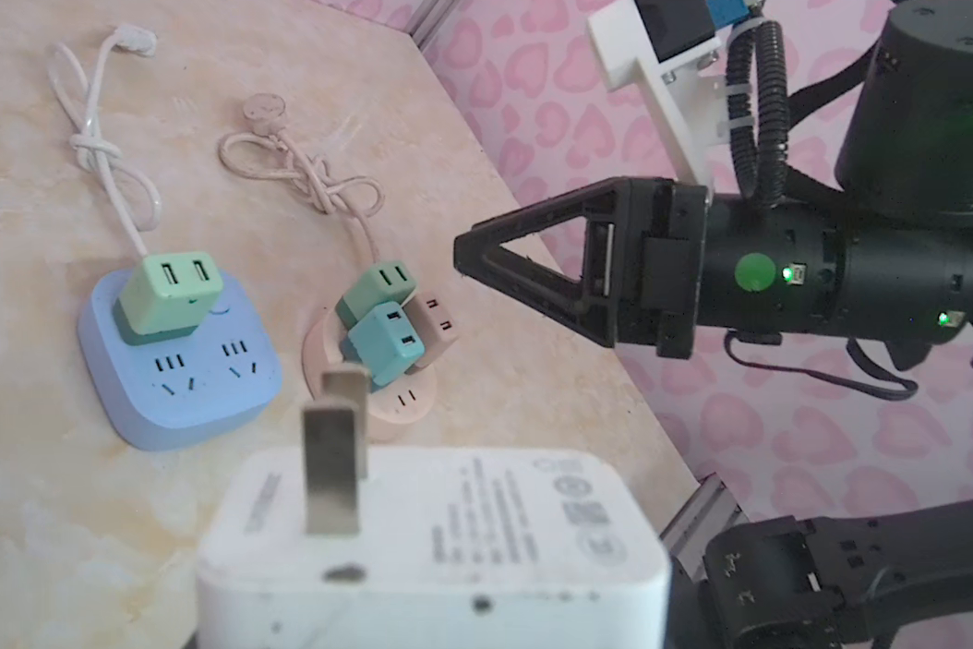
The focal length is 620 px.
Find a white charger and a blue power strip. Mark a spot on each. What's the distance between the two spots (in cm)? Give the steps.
White charger: pixel (437, 591), depth ≈ 6.3 cm
Blue power strip: pixel (190, 387), depth ≈ 34.1 cm
Offset across the image ≈ 13.0 cm
Depth offset = 34.1 − 6.3 = 27.8 cm
Distance = √(offset across the image² + depth offset²) = √(13.0² + 27.8²) = 30.7 cm
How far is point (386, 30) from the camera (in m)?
0.888
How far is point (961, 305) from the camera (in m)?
0.240
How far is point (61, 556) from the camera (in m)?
0.285
